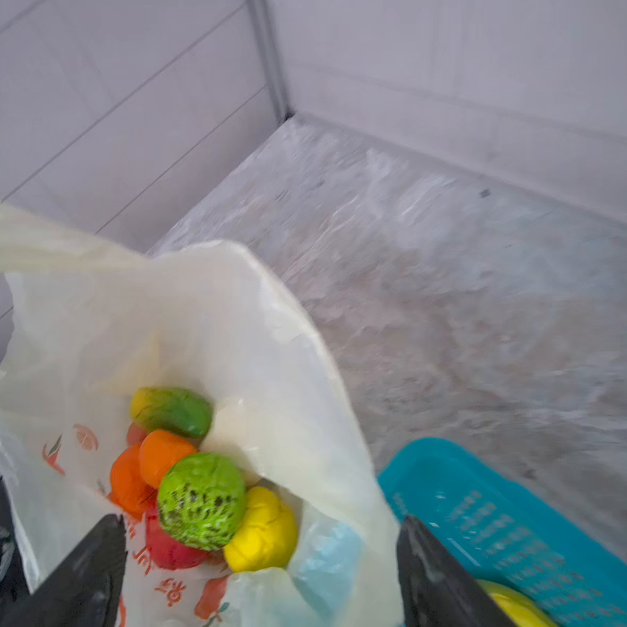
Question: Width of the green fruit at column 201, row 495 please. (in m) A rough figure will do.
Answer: Roughly 0.07 m.

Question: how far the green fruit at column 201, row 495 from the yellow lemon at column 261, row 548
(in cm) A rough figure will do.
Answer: Roughly 6 cm.

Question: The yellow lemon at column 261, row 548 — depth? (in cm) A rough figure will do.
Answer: Roughly 27 cm.

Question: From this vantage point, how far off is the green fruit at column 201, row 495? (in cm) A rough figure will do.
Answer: Roughly 28 cm.

